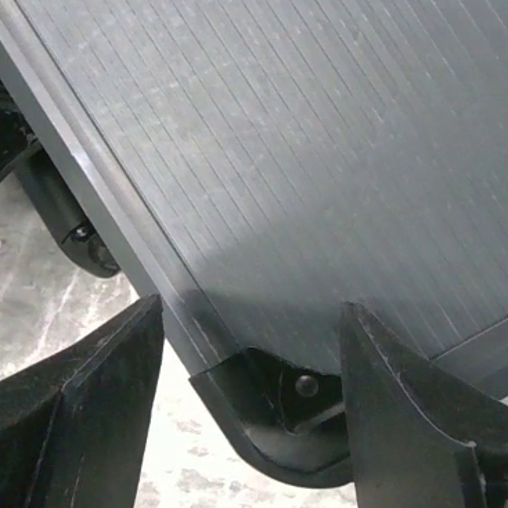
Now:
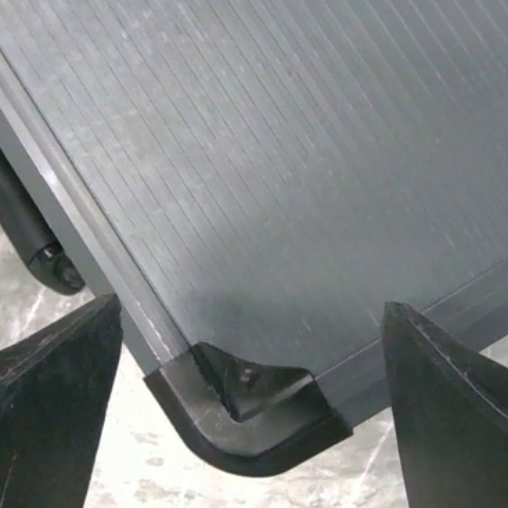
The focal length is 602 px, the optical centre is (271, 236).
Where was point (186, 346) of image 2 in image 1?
[235, 350]
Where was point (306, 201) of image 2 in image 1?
[375, 186]
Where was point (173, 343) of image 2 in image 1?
[221, 346]
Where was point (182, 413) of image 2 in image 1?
[230, 418]
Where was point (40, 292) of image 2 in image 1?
[75, 273]
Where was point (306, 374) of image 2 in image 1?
hidden
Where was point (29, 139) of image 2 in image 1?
[56, 115]
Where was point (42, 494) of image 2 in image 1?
on the gripper
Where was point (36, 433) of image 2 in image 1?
on the gripper
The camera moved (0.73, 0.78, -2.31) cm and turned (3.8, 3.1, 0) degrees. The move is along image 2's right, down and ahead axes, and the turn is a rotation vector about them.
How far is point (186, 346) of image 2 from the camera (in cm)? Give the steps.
Match in image 1: (235, 350)
Lens distortion: small
Without the rotation = (235, 350) rotated by (-3.8, -3.1, 0) degrees = (201, 393)
Disparity in y = 393 - 346 = 47 px
Pixels from centre = 393 - 236 = 157 px
Depth = (focal length * move down - pixels from centre * move ahead) / disparity = (602 * 0.78 - 157 * (-2.31)) / 47 = (469.56 - (-362.67)) / 47 = 832.23 / 47 = 17.7 cm
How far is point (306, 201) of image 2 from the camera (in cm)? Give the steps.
Match in image 1: (375, 186)
Lens distortion: small
Without the rotation = (375, 186) rotated by (-3.8, -3.1, 0) degrees = (341, 226)
Disparity in x = 341 - 306 = 35 px
Pixels from centre = 341 - 271 = 70 px
Depth = (focal length * move right - pixels from centre * move ahead) / disparity = (602 * 0.73 - 70 * (-2.31)) / 35 = (439.46 - (-161.7)) / 35 = 601.16 / 35 = 17.2 cm
